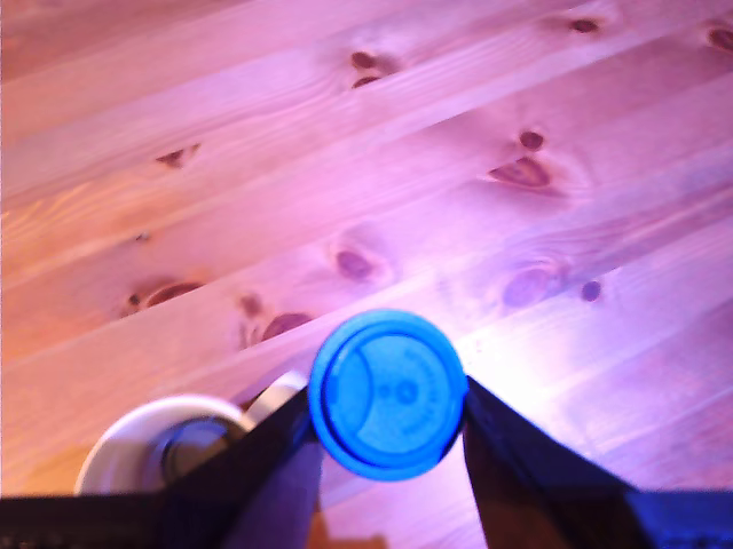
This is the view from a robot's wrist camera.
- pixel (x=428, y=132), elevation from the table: 0 mm
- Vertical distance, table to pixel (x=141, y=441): 61 mm
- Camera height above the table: 313 mm
